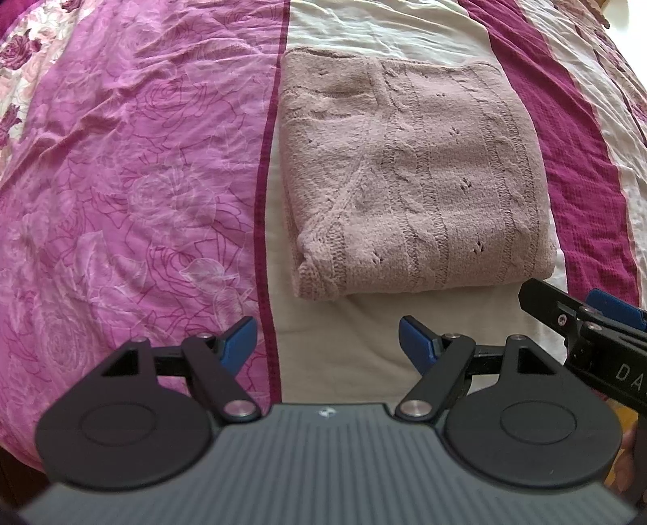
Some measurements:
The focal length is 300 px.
(1) In this picture, how far from the camera is the dusty-pink knitted sweater located at (409, 181)?
Solution: Roughly 20.7 cm
(2) In this picture, how far from the camera is the point at (328, 114)?
Solution: Roughly 21.5 cm
(3) In this picture, how far from the camera is the point at (395, 322)?
Solution: Roughly 21.7 cm
